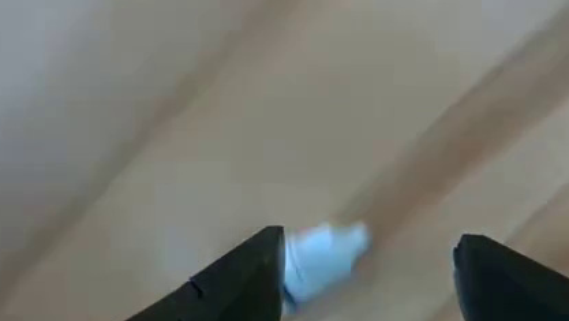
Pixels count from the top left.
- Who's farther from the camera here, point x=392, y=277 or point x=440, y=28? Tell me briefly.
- Point x=392, y=277, it's more distant.
